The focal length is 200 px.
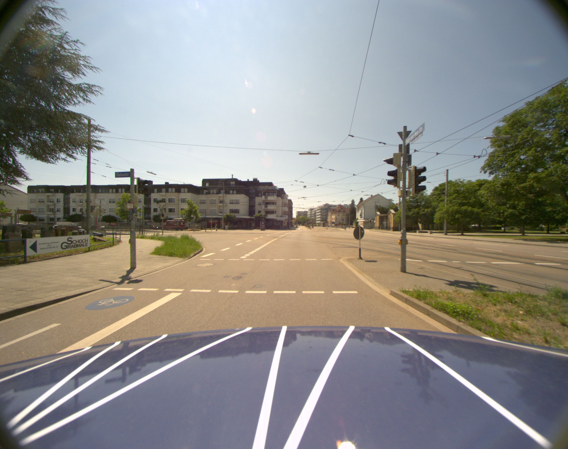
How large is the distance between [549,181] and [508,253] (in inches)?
378

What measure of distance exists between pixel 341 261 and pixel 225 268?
17.1 feet

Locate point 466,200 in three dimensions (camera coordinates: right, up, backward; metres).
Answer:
(26.75, 3.87, -29.42)

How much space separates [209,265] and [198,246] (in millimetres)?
5519

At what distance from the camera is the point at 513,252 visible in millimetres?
12846

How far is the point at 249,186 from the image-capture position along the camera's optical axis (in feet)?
210

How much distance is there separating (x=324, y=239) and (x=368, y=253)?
37.2ft

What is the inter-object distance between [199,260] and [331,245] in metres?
10.7

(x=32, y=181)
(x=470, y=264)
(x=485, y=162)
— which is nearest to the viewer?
(x=470, y=264)

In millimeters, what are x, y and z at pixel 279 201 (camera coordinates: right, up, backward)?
(-1909, 7939, -62875)

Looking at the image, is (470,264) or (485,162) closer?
(470,264)

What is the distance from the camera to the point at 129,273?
6888 millimetres

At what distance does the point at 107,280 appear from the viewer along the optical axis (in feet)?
19.8

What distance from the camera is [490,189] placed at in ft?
64.9

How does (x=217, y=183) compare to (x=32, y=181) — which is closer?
(x=32, y=181)

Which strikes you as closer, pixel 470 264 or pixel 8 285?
pixel 8 285

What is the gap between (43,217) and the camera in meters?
58.7

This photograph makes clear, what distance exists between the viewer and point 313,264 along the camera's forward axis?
28.9ft

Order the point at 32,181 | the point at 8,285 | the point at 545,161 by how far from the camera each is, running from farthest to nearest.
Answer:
1. the point at 545,161
2. the point at 32,181
3. the point at 8,285

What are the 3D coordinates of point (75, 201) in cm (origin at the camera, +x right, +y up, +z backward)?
(-6110, 731, -5823)

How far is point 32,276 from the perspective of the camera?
5.86 m

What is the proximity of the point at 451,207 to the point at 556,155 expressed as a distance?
1405 centimetres

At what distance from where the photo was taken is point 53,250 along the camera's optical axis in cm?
777
